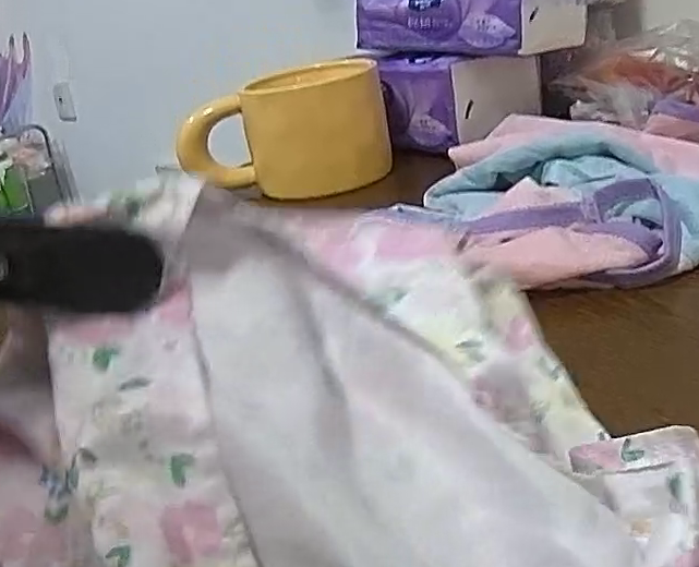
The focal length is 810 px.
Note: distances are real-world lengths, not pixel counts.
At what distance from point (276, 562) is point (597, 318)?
0.21 m

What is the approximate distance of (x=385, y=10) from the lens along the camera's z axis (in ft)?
1.82

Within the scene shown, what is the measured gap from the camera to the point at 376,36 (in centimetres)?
57.0

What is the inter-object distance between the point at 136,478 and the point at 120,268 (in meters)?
0.04

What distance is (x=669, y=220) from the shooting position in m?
0.35

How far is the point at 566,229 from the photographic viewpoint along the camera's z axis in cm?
36.0

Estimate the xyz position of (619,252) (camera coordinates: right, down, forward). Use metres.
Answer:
(0.115, -0.016, 0.341)

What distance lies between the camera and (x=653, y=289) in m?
0.34

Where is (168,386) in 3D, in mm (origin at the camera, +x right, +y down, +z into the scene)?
(-37, 20, 162)

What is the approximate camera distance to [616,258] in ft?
1.11

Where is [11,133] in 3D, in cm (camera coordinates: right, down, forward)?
(-79.4, -38.2, 180.1)

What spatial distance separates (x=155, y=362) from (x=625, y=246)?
241 millimetres

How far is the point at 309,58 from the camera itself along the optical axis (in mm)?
1026

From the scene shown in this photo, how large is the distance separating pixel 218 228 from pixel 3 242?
0.164ft

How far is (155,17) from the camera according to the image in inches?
50.02

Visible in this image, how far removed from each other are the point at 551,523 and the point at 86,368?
98 millimetres

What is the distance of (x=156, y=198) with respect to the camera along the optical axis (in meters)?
0.17

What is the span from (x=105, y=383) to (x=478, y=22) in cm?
42.2
